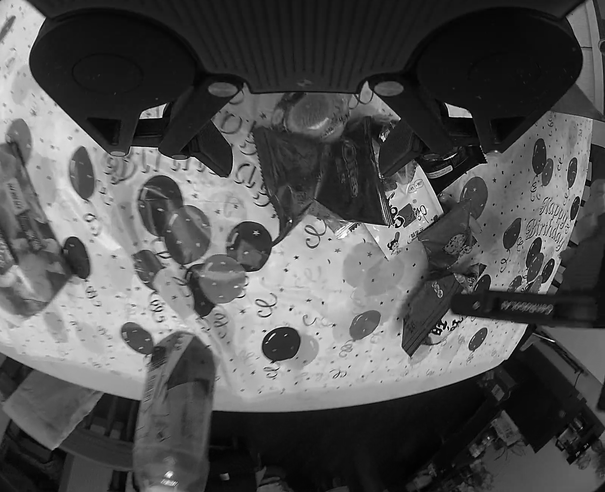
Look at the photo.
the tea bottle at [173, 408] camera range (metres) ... 0.181
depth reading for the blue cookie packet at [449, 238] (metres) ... 0.240
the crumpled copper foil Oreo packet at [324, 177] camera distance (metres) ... 0.180
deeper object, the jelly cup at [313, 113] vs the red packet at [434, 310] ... red packet
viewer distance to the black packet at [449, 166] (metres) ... 0.225
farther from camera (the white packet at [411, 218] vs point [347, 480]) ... point [347, 480]
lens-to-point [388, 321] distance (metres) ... 0.316
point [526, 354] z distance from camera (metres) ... 1.627
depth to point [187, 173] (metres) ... 0.212
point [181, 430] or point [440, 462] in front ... point [181, 430]
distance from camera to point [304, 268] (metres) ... 0.265
